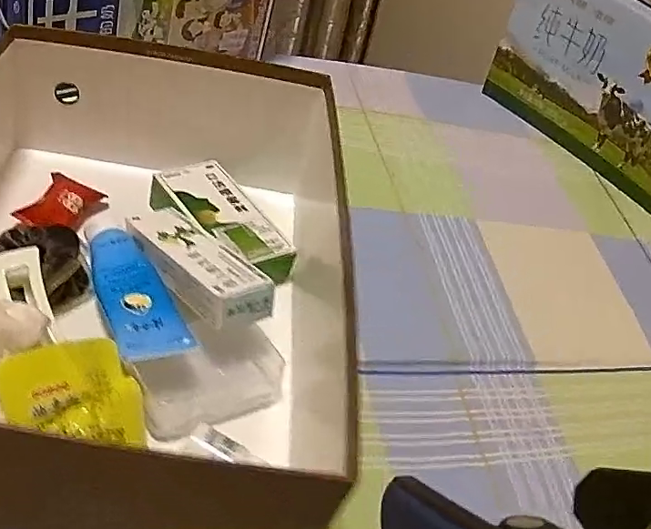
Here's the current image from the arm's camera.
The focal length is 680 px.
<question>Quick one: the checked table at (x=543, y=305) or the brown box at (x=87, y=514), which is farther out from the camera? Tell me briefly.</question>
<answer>Farther: the checked table</answer>
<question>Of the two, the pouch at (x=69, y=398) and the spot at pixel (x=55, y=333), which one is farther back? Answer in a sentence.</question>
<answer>I'd go with the spot at pixel (x=55, y=333).</answer>
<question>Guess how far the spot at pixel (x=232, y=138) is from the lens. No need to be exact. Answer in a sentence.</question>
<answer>I'd say 52 cm.</answer>
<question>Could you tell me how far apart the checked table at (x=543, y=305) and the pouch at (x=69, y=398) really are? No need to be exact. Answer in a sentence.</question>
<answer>The distance is about 39 cm.</answer>
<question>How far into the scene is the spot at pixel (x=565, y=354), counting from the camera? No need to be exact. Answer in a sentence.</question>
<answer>It's 52 cm away.</answer>
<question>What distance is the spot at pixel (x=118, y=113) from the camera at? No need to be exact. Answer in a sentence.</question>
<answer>It's 50 cm away.</answer>
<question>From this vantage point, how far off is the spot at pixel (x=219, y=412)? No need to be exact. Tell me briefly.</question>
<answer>38 cm.</answer>
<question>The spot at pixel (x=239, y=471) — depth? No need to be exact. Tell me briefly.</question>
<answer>Depth: 24 cm.</answer>
